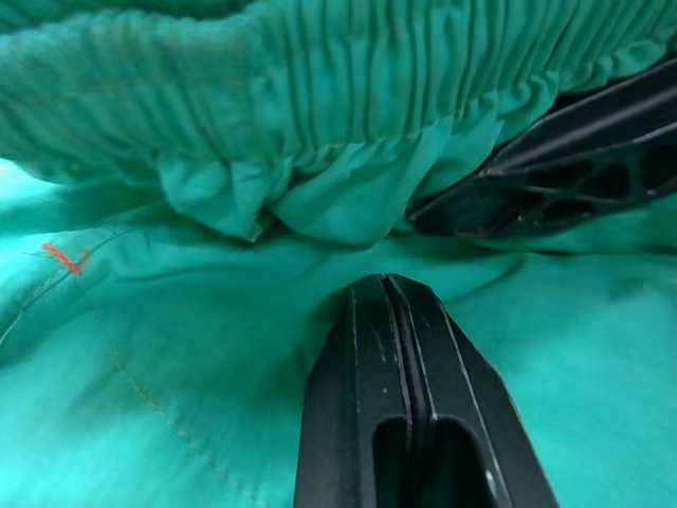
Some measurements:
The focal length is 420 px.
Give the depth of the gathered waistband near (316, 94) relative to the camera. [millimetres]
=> It's about 62 millimetres away.
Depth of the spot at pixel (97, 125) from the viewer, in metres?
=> Looks like 0.062 metres.
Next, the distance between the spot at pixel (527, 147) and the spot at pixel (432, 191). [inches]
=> Approximately 0.7 inches.
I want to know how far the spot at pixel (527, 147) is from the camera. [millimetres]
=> It's roughly 71 millimetres from the lens.
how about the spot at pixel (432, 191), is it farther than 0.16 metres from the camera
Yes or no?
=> No.
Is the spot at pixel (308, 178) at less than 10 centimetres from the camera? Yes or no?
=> Yes.
